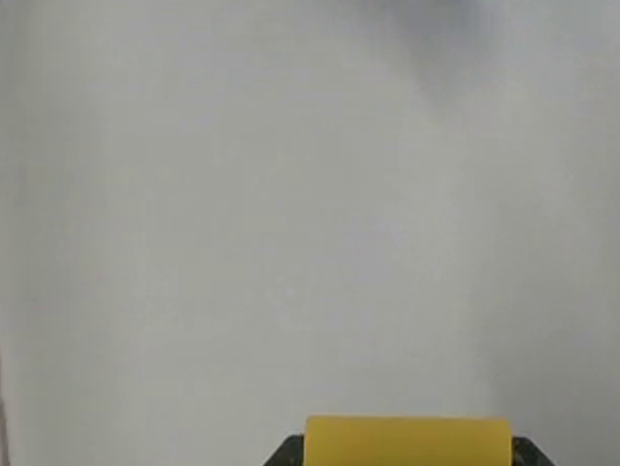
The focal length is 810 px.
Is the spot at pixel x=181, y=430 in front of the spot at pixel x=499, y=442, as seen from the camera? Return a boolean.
false

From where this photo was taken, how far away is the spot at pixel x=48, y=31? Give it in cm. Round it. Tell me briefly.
54 cm, roughly.

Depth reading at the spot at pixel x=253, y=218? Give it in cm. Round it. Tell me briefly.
Approximately 41 cm.

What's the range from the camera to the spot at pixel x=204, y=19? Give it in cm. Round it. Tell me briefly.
About 47 cm.

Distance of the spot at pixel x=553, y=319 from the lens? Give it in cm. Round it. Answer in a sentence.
I'd say 32 cm.

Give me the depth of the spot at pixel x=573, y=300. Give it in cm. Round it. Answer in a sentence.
The spot at pixel x=573, y=300 sits about 32 cm away.

